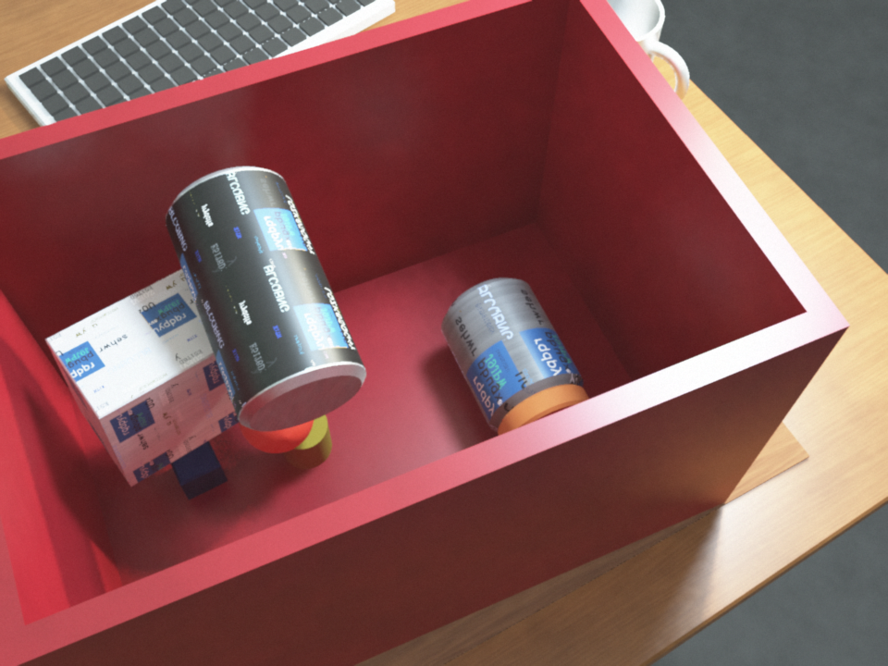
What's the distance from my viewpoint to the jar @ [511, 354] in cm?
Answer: 61.1 cm
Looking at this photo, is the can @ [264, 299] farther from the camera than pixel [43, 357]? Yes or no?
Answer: no
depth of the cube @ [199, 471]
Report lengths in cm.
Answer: 61.0 cm
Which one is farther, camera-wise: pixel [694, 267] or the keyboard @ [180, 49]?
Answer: the keyboard @ [180, 49]
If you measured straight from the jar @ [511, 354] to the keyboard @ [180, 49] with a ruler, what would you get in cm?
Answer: 41.2 cm
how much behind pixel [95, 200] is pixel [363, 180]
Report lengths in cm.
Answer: 8.1 cm
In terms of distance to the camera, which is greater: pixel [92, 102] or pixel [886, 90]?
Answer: pixel [886, 90]
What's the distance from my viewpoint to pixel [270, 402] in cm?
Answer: 46.1 cm
